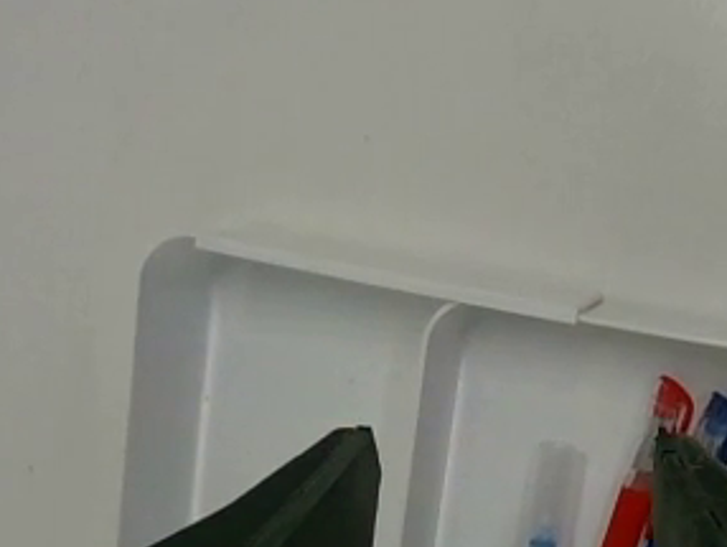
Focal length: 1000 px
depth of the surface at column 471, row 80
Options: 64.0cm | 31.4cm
31.4cm

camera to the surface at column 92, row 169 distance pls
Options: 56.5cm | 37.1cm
37.1cm

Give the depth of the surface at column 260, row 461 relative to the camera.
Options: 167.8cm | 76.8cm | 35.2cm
35.2cm

